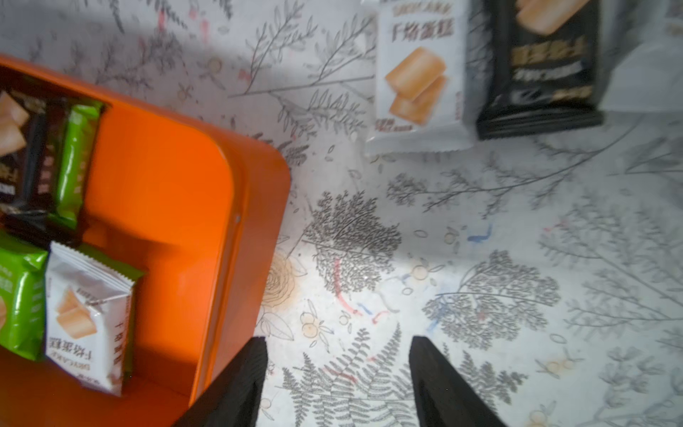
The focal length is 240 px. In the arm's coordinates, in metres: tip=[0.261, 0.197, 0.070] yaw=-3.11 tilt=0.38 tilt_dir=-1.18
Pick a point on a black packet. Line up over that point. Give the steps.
Black packet: pixel (544, 83)
Where the gripper would land: (351, 287)
Offset right in the image ≈ 0.088 m
Offset up in the image ≈ 0.104 m
Image right, in the arm's axes = (cos(yaw), sin(yaw)) = (cos(-3.11), sin(-3.11)) = (-1.000, -0.032)
Image up, in the arm's axes = (-sin(yaw), cos(yaw)) = (0.032, -1.000)
Move = offset right × image right + offset up × image up = 0.088 × (-1.000, -0.032) + 0.104 × (0.032, -1.000) = (-0.085, -0.107) m
Goal = tip + move = (0.261, 0.197) + (-0.085, -0.107) = (0.176, 0.090) m
Distance to move = √((-0.085)² + (-0.107)²) = 0.137 m
Already lined up (within 0.02 m)? 0.137 ≥ 0.02, so no
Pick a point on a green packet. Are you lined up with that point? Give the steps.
Green packet: pixel (84, 116)
Where the gripper would land: (351, 287)
Offset right in the image ≈ -0.164 m
Offset up in the image ≈ 0.097 m
Image right, in the arm's axes = (cos(yaw), sin(yaw)) = (cos(-3.11), sin(-3.11)) = (-1.000, -0.032)
Image up, in the arm's axes = (-sin(yaw), cos(yaw)) = (0.032, -1.000)
Move = offset right × image right + offset up × image up = -0.164 × (-1.000, -0.032) + 0.097 × (0.032, -1.000) = (0.167, -0.092) m
Goal = tip + move = (0.261, 0.197) + (0.167, -0.092) = (0.428, 0.105) m
Distance to move = √(0.167² + (-0.092)²) = 0.191 m
Lined up (within 0.02 m)? 0.191 ≥ 0.02, so no
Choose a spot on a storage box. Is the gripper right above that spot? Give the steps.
Storage box: pixel (188, 185)
Where the gripper would land: (351, 287)
Offset right in the image ≈ -0.107 m
Offset up in the image ≈ 0.059 m
Image right, in the arm's axes = (cos(yaw), sin(yaw)) = (cos(-3.11), sin(-3.11)) = (-1.000, -0.032)
Image up, in the arm's axes = (-sin(yaw), cos(yaw)) = (0.032, -1.000)
Move = offset right × image right + offset up × image up = -0.107 × (-1.000, -0.032) + 0.059 × (0.032, -1.000) = (0.109, -0.056) m
Goal = tip + move = (0.261, 0.197) + (0.109, -0.056) = (0.370, 0.141) m
Distance to move = √(0.109² + (-0.056)²) = 0.123 m
Lined up (within 0.02 m)? 0.123 ≥ 0.02, so no
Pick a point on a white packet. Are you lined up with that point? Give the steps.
White packet: pixel (89, 291)
Where the gripper would land: (351, 287)
Offset right in the image ≈ -0.152 m
Offset up in the image ≈ 0.002 m
Image right, in the arm's axes = (cos(yaw), sin(yaw)) = (cos(-3.11), sin(-3.11)) = (-1.000, -0.032)
Image up, in the arm's axes = (-sin(yaw), cos(yaw)) = (0.032, -1.000)
Move = offset right × image right + offset up × image up = -0.152 × (-1.000, -0.032) + 0.002 × (0.032, -1.000) = (0.152, 0.003) m
Goal = tip + move = (0.261, 0.197) + (0.152, 0.003) = (0.413, 0.200) m
Distance to move = √(0.152² + 0.003²) = 0.152 m
Lined up (within 0.02 m)? 0.152 ≥ 0.02, so no
